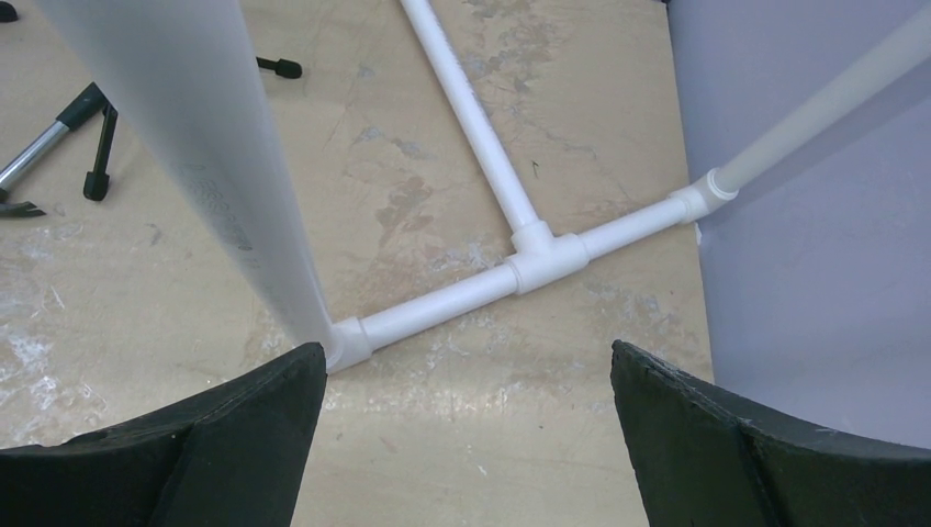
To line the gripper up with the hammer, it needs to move 30.6 cm to the left.
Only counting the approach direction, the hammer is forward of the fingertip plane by 27.3 cm.
